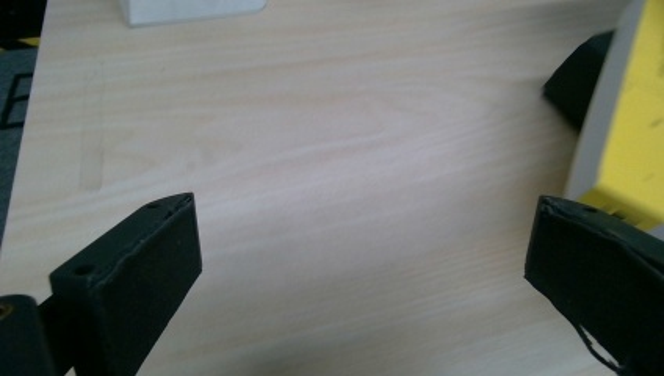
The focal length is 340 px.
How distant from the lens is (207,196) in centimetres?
15.3

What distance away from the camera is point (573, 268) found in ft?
0.24

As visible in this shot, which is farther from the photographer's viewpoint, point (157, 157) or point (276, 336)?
point (157, 157)

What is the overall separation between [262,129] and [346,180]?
52 millimetres

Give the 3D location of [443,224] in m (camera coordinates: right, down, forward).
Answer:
(0.051, 0.017, 0.155)

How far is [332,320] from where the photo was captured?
0.13 m

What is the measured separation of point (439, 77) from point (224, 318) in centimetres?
17.2

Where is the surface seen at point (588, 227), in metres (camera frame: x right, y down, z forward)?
(0.053, 0.008, 0.070)

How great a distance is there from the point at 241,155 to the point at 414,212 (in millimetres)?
86

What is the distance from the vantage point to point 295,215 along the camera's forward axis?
15.2cm

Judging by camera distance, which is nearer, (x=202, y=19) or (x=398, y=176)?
(x=398, y=176)

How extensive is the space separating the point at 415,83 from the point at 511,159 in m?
0.07

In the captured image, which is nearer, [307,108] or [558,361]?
[558,361]

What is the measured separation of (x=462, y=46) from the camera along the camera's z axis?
8.52 inches

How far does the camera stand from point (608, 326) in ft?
0.22

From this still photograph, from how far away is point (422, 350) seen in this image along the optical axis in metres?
0.13

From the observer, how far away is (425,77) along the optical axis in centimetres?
20.0
